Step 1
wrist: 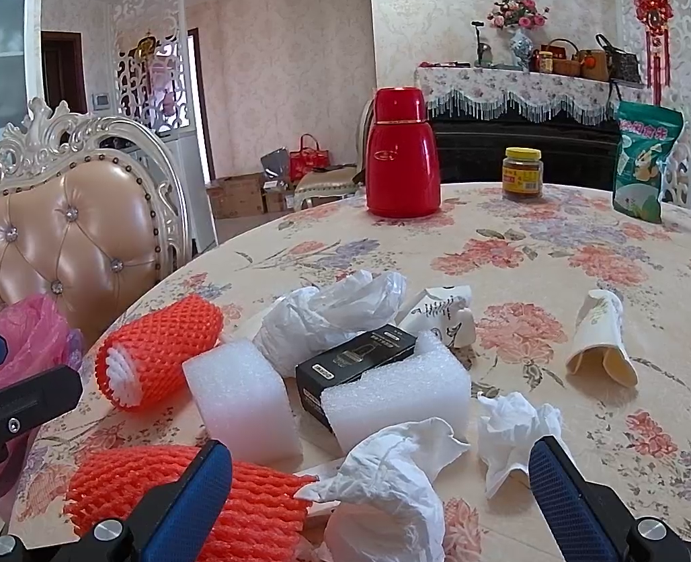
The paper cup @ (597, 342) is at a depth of 27 centimeters.
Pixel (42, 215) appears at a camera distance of 58 centimeters.
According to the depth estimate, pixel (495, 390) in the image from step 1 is 29 centimeters from the camera.
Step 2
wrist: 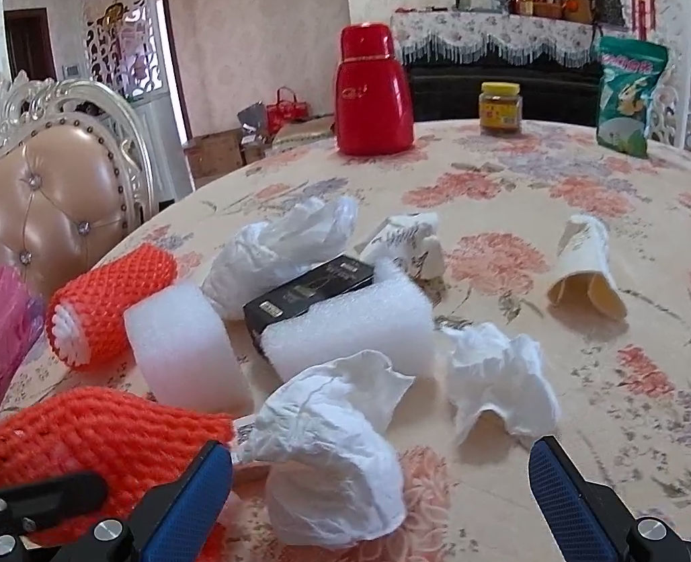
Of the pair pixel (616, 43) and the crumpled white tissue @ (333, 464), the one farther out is pixel (616, 43).
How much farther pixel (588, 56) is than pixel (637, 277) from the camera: 172 centimeters.
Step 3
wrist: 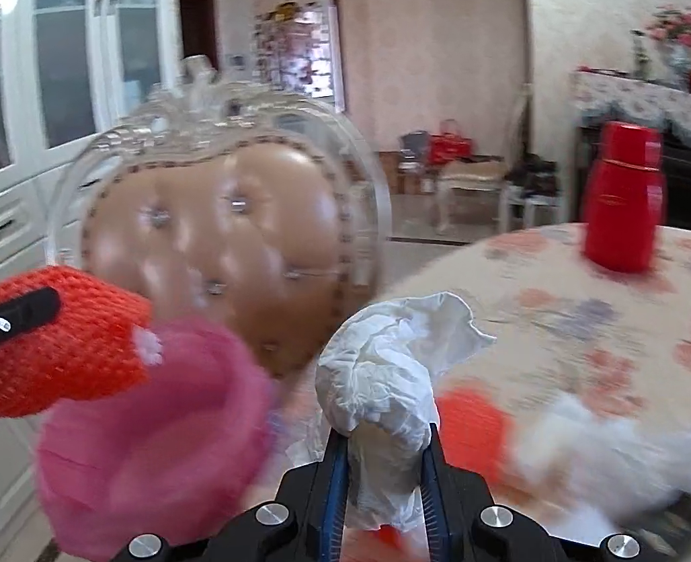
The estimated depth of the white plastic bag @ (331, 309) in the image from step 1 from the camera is 30 centimeters.
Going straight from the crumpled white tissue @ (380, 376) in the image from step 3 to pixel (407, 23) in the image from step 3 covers 434 centimeters.
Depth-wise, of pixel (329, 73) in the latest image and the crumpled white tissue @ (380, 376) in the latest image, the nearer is the crumpled white tissue @ (380, 376) in the latest image.
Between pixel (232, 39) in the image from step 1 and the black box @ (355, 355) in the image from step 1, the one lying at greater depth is pixel (232, 39) in the image from step 1.
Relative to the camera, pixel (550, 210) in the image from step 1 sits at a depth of 74 centimeters.
